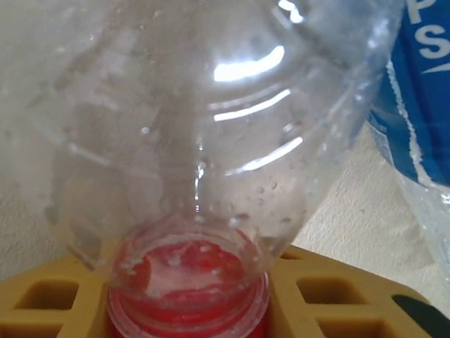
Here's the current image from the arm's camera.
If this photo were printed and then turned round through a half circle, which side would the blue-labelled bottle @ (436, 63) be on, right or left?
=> left
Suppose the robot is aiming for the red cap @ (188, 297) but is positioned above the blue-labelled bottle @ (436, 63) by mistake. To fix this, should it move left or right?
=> left
